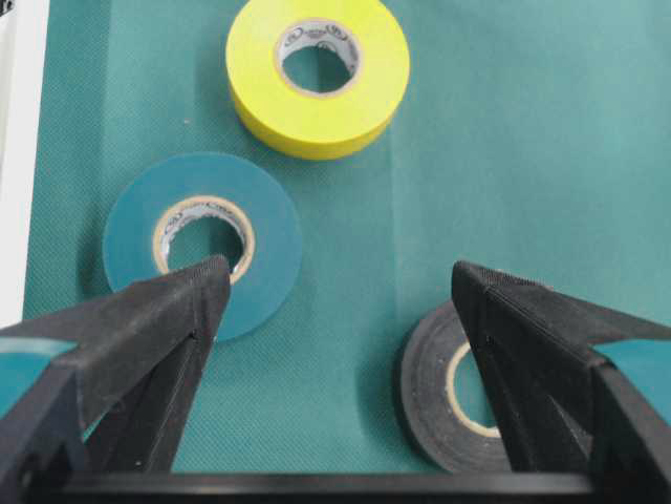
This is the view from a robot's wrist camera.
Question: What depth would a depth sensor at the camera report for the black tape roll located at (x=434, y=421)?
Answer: The camera's distance to the black tape roll located at (x=434, y=421) comes out to 23.9 cm.

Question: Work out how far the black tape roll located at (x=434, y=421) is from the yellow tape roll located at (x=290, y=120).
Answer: The segment joining the black tape roll located at (x=434, y=421) and the yellow tape roll located at (x=290, y=120) has a length of 12.6 cm.

